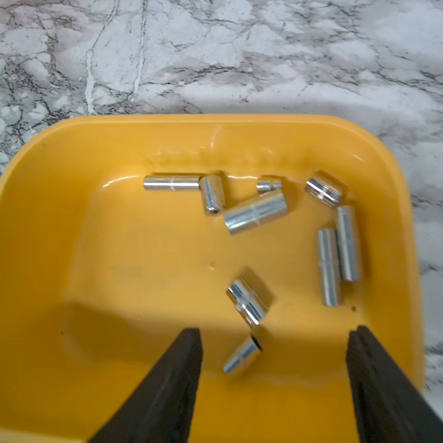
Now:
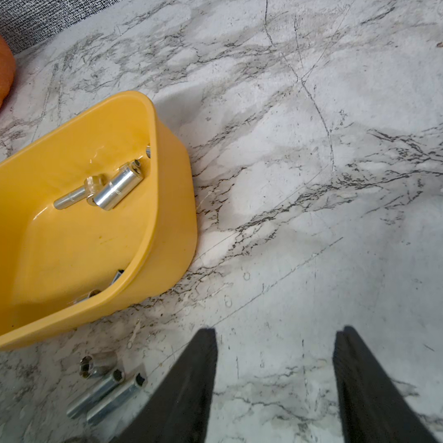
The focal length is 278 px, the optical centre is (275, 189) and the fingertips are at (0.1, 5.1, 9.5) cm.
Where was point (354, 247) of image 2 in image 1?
out of view
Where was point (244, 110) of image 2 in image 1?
[441, 187]
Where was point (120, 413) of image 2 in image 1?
out of view
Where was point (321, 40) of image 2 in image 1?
out of view
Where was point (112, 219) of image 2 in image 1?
[233, 246]
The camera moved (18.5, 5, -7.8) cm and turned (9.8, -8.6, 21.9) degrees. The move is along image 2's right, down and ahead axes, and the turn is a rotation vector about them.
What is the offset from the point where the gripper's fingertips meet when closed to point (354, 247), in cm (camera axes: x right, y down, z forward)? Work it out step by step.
Same point in image 1: out of view, so can't triangulate
Depth ≈ 18.9 cm
Right of the camera ≈ 5.4 cm
Down from the camera ≈ 3.7 cm
Offset = (right, down, depth) - fingertips = (5.4, 3.7, 18.9) - (0.1, 5.1, 9.5) = (5.3, -1.4, 9.4) cm
Would closing now pinch that exact spot? no
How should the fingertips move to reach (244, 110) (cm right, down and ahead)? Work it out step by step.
Same point in image 1: (441, 187)
Lens distortion: small
Corrected for the turn = (441, 187) rotated by (-9.8, 8.6, -21.9) degrees = (496, 159)
Disparity in x = 496 - 244 = 252 px
Pixels from centre = 496 - 275 = 221 px
Depth = (focal length * move right - pixels from centre * move ahead) / disparity = (278 * 18.5 - 221 * (-7.8)) / 252 = (5143 - (-1723.8)) / 252 = 6866.8 / 252 = 27.2 cm
Right of the camera ≈ -3.0 cm
Down from the camera ≈ -7.1 cm
Offset = (right, down, depth) - fingertips = (-3.0, -7.1, 27.2) - (0.1, 5.1, 9.5) = (-3.1, -12.2, 17.7) cm
Would closing now pinch that exact spot? no
